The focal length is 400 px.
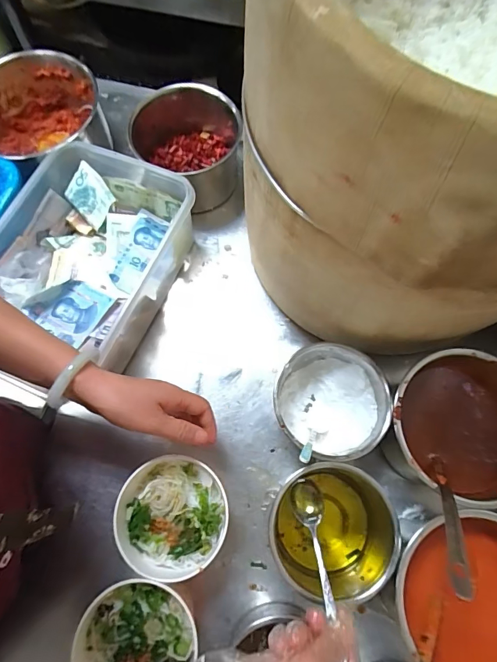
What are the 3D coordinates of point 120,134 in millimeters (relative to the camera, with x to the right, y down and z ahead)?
(-221, -341, 693)

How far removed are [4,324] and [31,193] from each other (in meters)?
0.285

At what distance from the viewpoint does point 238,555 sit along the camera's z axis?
1.584 ft

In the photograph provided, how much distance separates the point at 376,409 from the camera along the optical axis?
19.02 inches

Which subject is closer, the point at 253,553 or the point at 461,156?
the point at 461,156

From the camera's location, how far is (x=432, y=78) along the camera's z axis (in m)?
0.198

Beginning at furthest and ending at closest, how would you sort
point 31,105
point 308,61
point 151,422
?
1. point 31,105
2. point 151,422
3. point 308,61

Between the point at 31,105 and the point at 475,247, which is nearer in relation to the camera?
the point at 475,247

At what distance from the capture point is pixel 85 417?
53.3 cm

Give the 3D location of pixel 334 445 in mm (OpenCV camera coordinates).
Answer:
(107, 143, 496)

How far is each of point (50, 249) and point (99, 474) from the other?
31.3cm

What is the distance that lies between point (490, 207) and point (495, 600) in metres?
0.401

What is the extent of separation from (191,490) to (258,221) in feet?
1.008

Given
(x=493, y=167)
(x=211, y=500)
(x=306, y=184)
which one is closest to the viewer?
(x=493, y=167)

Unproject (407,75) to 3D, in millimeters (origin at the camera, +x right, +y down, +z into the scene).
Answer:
(78, -126, 198)

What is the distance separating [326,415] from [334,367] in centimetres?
6.2

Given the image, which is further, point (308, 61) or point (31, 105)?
point (31, 105)

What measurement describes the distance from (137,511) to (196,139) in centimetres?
53.6

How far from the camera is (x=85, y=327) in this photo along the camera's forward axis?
505mm

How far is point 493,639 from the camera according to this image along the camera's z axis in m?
0.391

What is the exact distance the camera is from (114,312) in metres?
0.517

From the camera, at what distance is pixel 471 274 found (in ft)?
0.934

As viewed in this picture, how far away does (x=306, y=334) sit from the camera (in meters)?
0.569
